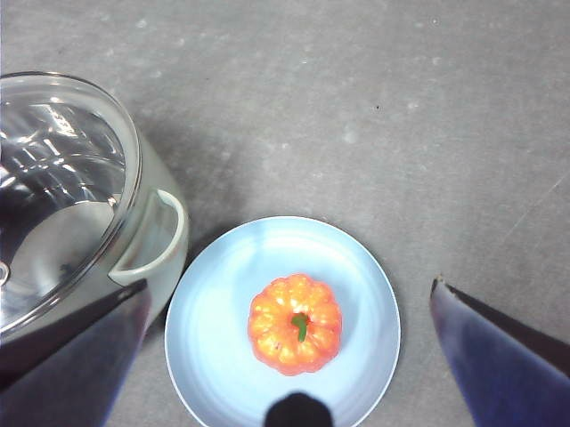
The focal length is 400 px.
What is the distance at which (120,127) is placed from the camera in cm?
31.6

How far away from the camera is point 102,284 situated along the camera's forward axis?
0.27m

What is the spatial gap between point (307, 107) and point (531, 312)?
319 mm

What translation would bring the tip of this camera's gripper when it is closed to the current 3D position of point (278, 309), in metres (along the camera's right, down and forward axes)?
(-0.011, 0.050, 0.179)

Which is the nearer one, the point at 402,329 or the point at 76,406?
the point at 76,406

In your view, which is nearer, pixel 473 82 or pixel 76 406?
pixel 76 406

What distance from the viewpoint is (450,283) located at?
1.220ft

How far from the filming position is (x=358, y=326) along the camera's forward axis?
0.36 meters

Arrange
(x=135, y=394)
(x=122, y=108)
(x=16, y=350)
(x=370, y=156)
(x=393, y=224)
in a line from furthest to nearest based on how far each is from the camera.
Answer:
(x=370, y=156) > (x=393, y=224) > (x=135, y=394) > (x=122, y=108) > (x=16, y=350)

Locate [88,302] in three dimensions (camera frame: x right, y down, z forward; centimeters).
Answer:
(-13.6, 6.0, 26.9)

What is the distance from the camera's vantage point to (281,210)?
1.382 ft

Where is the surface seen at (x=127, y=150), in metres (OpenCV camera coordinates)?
(-0.124, -0.047, 0.304)

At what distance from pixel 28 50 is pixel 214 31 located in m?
0.27

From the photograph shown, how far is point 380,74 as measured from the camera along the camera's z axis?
50.7 cm

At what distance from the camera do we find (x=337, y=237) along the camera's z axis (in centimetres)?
38.0

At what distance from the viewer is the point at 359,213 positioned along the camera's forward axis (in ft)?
1.36

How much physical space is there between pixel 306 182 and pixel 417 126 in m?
0.15

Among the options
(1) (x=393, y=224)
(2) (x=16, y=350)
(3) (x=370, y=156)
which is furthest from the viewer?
(3) (x=370, y=156)

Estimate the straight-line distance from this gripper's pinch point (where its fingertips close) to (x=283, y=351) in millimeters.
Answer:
184

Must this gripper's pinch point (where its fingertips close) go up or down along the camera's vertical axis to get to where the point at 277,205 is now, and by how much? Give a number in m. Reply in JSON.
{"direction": "up", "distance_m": 0.033}

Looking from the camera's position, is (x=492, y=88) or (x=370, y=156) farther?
(x=492, y=88)

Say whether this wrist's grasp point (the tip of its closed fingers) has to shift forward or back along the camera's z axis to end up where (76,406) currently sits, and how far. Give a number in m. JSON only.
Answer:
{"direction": "back", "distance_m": 0.043}

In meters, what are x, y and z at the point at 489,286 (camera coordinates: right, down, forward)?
(0.180, 0.067, 0.368)

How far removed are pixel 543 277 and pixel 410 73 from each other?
0.28 m

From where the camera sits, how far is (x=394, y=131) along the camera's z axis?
1.516 feet

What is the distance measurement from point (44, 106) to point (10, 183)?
0.09m

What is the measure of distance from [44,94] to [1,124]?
0.159ft
